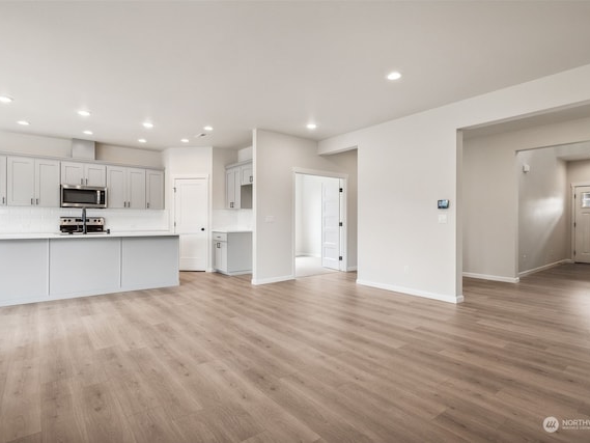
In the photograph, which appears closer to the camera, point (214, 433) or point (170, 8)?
point (214, 433)

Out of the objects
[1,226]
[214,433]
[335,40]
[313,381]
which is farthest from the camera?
[1,226]

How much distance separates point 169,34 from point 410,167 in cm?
384

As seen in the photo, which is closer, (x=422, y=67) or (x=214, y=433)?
(x=214, y=433)

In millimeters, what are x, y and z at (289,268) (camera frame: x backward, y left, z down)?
(-6113, 106, 941)

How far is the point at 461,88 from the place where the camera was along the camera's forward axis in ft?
12.8

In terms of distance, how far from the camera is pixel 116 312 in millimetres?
3927

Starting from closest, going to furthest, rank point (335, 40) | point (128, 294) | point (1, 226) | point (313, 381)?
1. point (313, 381)
2. point (335, 40)
3. point (128, 294)
4. point (1, 226)

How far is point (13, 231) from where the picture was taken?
589 cm

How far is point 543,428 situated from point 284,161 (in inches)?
201

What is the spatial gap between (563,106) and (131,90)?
5243mm

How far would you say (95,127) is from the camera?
5566 millimetres

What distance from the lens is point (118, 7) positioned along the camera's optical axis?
7.67 ft

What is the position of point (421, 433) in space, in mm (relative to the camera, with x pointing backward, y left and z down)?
(-1726, -713, 1193)

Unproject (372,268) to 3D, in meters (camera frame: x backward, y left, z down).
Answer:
(-5.50, -1.40, 0.84)

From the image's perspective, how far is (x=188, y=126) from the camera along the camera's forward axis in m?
5.52

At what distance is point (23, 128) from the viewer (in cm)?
559

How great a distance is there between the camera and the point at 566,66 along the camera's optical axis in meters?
3.36

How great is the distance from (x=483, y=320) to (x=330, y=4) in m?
3.74

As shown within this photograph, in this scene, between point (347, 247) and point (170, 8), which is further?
point (347, 247)

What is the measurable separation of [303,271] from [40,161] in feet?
19.3

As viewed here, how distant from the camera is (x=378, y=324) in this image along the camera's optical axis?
11.6 feet

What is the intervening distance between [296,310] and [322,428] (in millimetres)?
2310
